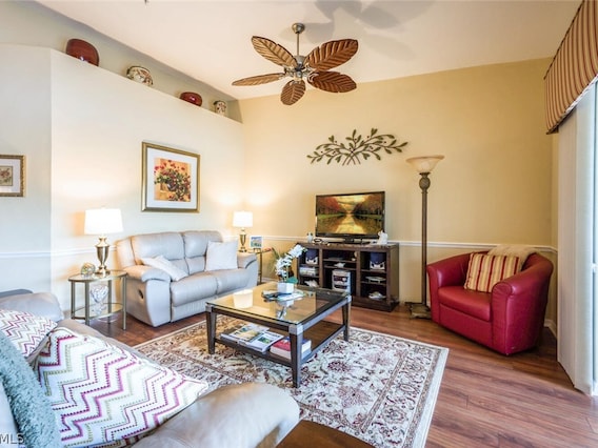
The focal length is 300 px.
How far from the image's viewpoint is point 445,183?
3.92 meters

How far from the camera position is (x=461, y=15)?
284cm

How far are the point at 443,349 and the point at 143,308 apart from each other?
291cm

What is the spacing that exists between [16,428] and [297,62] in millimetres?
2788

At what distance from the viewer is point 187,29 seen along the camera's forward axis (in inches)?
123

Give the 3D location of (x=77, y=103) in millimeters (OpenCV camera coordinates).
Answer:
(-2376, -1291, 3142)

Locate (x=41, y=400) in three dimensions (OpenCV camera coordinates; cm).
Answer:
(-54, 37, 61)

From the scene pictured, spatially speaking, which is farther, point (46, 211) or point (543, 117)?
point (543, 117)

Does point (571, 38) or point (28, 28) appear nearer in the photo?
point (571, 38)

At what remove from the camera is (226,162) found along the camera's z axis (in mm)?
5051

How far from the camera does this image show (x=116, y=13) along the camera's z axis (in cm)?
289

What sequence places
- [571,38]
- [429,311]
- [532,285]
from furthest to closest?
[429,311] → [532,285] → [571,38]

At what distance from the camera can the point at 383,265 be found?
12.9 ft

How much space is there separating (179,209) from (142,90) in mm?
1597

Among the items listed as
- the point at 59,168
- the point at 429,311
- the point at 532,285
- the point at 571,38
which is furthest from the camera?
the point at 429,311

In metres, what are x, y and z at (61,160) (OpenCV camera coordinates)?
(-2.47, -0.66, 3.04)

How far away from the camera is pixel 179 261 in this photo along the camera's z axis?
12.7 ft

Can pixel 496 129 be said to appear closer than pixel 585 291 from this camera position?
No

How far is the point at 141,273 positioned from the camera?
2.97m

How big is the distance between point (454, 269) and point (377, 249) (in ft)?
2.83

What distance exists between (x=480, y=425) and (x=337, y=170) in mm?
3460

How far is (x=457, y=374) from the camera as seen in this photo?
7.55 ft

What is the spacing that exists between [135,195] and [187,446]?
12.0 feet
